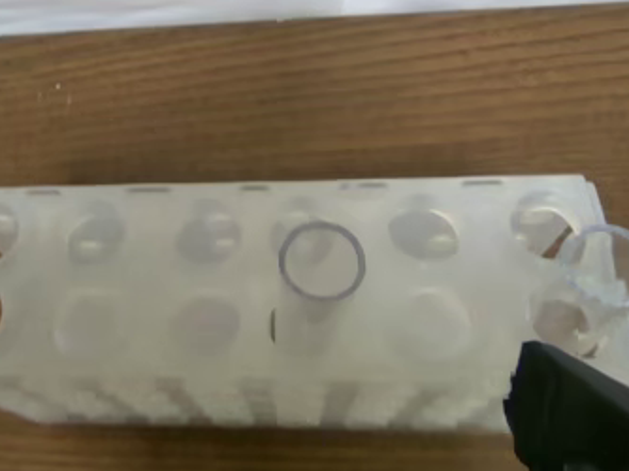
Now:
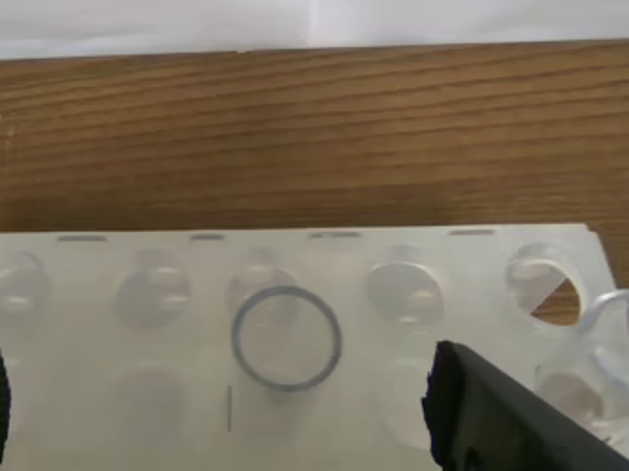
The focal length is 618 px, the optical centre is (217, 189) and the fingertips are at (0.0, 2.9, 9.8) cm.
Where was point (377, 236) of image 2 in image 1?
[400, 186]
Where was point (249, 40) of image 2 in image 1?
[288, 9]
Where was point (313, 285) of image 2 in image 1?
[344, 225]
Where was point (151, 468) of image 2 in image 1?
[209, 375]
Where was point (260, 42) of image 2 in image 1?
[298, 11]
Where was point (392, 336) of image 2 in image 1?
[414, 270]
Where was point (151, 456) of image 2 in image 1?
[209, 366]
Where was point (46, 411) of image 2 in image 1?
[124, 331]
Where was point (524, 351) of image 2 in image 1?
[524, 283]
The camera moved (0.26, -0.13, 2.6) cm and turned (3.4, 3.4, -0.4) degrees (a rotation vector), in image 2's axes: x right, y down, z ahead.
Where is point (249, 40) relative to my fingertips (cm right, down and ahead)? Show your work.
Match in image 1: (288, 9)
Lens distortion: small
With the camera's turn undone = (288, 9) rotated by (-3.4, -3.4, 0.4) degrees = (251, 49)
Parallax in y = 49 - 40 = 9 px, too small to triangulate
Estimated depth: about 29.2 cm
Right of the camera = (x - centre x) * depth / focal length = (249 - 217) * 29.2 / 618 = 1.5 cm
Down from the camera = (y - centre y) * depth / focal length = (40 - 189) * 29.2 / 618 = -7.0 cm
From the fingertips = (right, down, depth) - fingertips = (1.5, -7.0, 29.2) - (0.0, 2.9, 9.8) = (1.5, -9.9, 19.4) cm
Between the fingers? no
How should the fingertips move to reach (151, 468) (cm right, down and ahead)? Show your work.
Match in image 1: (209, 375)
Lens distortion: small
With the camera's turn undone = (209, 375) rotated by (-3.4, -3.4, 0.4) degrees = (170, 416)
Parallax in y = 416 - 468 = -52 px
Pixels from centre = 416 - 189 = 227 px
Depth = (focal length * move down - pixels from centre * move ahead) / parallax = (618 * (-0.13) - 227 * 2.6) / (-52) = (-80.34 - 590.2) / (-52) = -670.54 / (-52) = 12.9 cm
Right of the camera = (x - centre x) * depth / focal length = (151 - 217) * 12.9 / 618 = -1.4 cm
Down from the camera = (y - centre y) * depth / focal length = (468 - 189) * 12.9 / 618 = 5.8 cm
From the fingertips = (right, down, depth) - fingertips = (-1.4, 5.8, 12.9) - (0.0, 2.9, 9.8) = (-1.4, 2.9, 3.1) cm
Between the fingers? no
